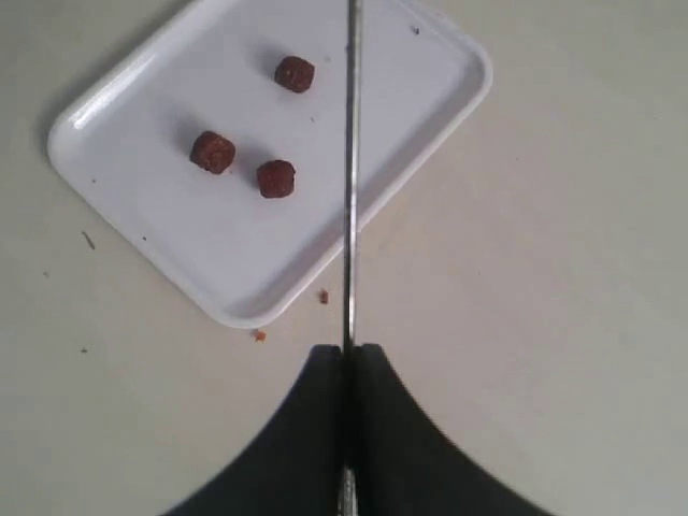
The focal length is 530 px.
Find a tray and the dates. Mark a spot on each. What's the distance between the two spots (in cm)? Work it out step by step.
Tray: at (140, 97), depth ~ 36.3 cm
Dates: at (275, 178), depth ~ 33.5 cm
Offset in the image plane ~ 11.2 cm
Depth offset = 36.3 - 33.5 = 2.8 cm
Straight-line distance = sqrt(offset in the image plane**2 + depth offset**2) = sqrt(11.2**2 + 2.8**2) = 11.5 cm
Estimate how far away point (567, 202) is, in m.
0.366
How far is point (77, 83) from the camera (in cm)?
36.6
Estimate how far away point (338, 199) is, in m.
0.357
